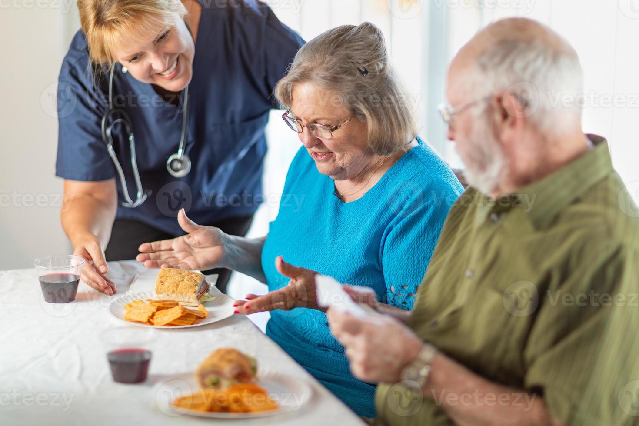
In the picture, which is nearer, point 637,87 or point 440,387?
point 440,387

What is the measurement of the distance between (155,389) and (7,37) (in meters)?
2.74

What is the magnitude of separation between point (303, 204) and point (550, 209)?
0.94 metres

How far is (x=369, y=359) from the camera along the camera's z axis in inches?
35.8

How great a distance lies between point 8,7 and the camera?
306 cm

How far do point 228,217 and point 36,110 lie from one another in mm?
1429

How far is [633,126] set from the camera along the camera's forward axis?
251 centimetres

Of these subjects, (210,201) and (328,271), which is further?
(210,201)

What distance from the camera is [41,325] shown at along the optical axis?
136cm

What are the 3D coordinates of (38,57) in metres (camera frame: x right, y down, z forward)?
(-1.46, -0.81, 3.15)

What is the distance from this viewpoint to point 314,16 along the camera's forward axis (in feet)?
10.4

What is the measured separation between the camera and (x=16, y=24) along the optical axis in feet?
10.2

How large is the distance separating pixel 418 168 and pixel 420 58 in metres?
1.82

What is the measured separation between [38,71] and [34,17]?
270 mm

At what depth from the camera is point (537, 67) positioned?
0.89m

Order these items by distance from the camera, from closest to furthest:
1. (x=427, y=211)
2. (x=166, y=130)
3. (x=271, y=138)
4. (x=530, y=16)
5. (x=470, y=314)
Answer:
1. (x=470, y=314)
2. (x=427, y=211)
3. (x=166, y=130)
4. (x=530, y=16)
5. (x=271, y=138)

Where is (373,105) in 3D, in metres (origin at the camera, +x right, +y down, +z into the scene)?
(0.13, -0.27, 1.50)

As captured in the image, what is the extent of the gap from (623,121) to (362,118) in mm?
1549

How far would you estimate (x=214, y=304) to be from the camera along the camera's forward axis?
1513 millimetres

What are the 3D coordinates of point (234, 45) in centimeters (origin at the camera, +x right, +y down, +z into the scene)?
(-31, -60, 218)

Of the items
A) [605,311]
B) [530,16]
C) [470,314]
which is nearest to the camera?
[605,311]

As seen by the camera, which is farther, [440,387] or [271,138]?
[271,138]

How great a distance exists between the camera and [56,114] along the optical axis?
3.24 m
